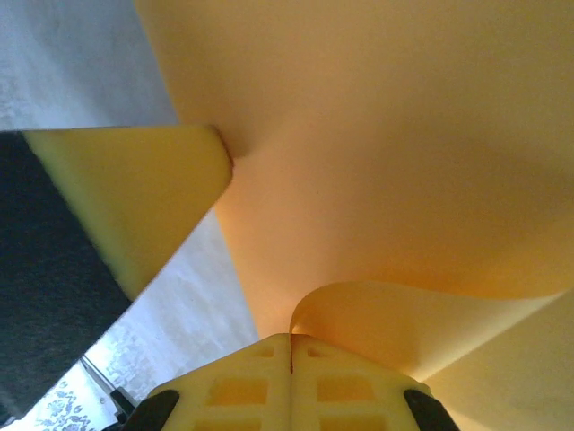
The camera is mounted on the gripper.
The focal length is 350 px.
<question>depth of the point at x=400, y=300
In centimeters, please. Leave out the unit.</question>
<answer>7.8</answer>
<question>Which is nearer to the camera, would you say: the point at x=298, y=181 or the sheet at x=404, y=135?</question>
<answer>sheet at x=404, y=135</answer>
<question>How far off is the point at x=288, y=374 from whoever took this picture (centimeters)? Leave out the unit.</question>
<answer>6.9</answer>
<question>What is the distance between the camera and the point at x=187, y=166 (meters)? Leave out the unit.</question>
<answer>0.081</answer>
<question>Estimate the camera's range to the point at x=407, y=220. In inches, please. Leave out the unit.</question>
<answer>2.7</answer>
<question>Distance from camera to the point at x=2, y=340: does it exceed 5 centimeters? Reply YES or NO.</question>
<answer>YES</answer>
